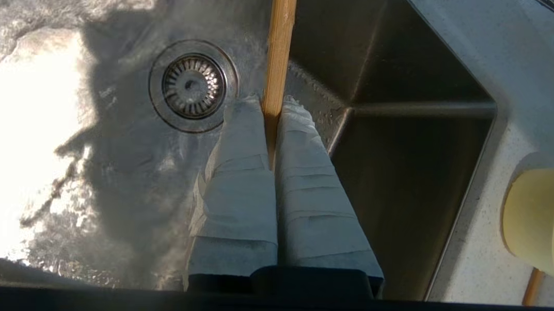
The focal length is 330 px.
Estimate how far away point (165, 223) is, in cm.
40.9
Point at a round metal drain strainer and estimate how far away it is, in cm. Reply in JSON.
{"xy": [193, 85], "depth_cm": 41.9}
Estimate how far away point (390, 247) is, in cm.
38.0
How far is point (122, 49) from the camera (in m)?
0.376
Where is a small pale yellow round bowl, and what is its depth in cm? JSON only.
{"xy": [533, 221], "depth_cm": 32.1}
